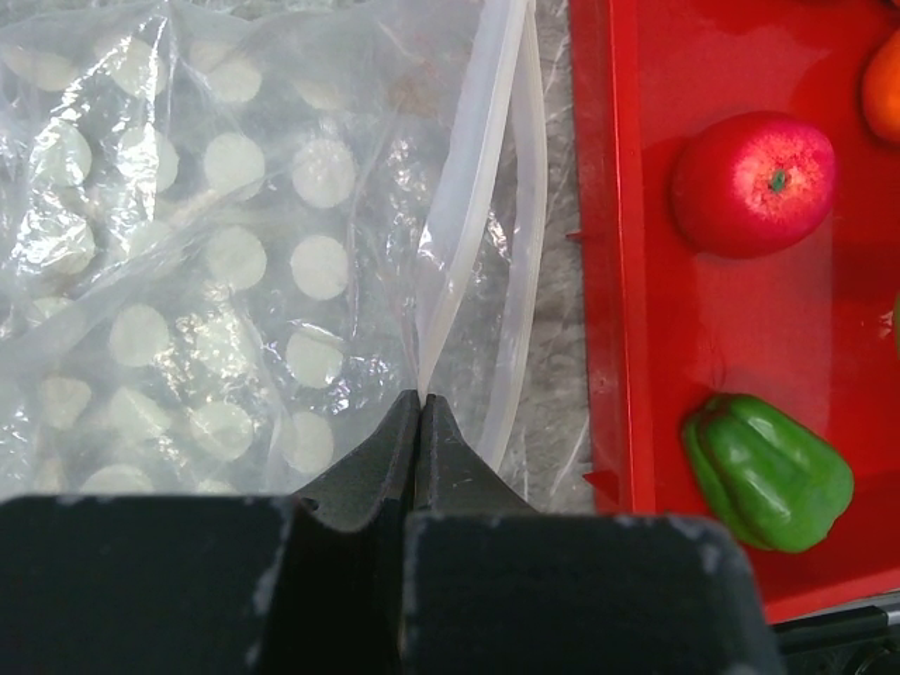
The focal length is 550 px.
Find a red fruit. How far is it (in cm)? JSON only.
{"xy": [754, 179], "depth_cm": 26.7}
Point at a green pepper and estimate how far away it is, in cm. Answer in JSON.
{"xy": [774, 481], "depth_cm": 29.8}
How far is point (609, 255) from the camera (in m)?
0.258
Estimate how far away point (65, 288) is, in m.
0.268
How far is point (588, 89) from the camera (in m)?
0.285
